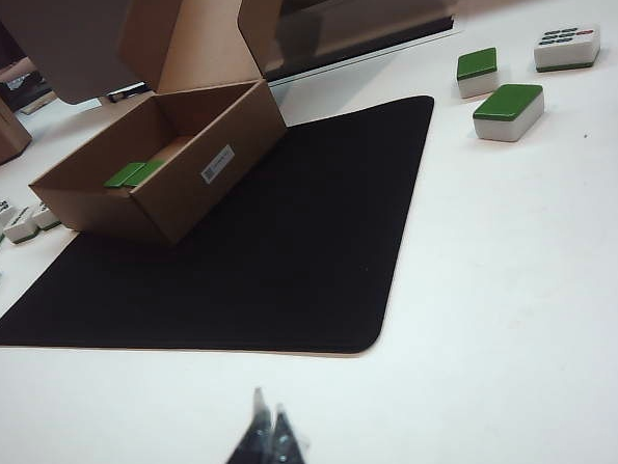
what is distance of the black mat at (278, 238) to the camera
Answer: 36.2 cm
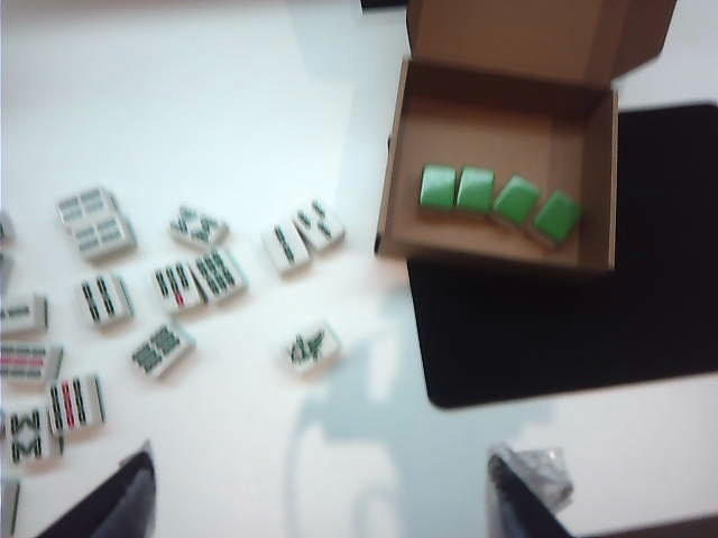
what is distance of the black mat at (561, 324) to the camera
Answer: 47.7 cm
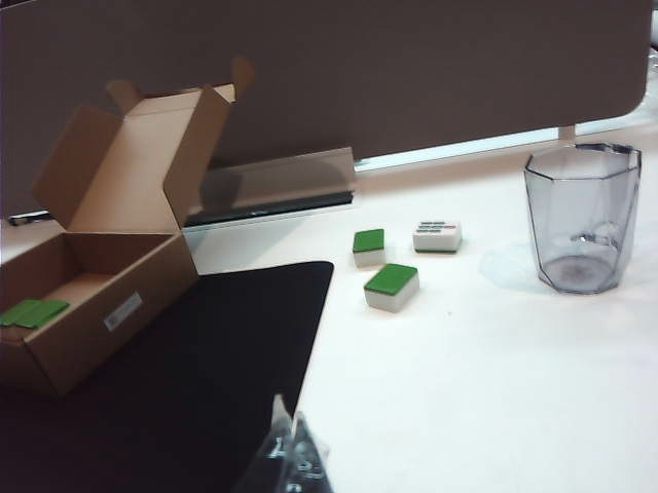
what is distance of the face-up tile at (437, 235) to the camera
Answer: 47.0 cm
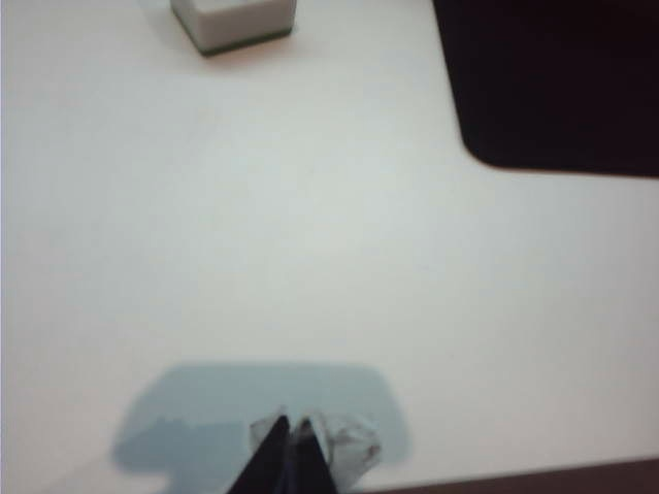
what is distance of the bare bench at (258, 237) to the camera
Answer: 16.7 cm
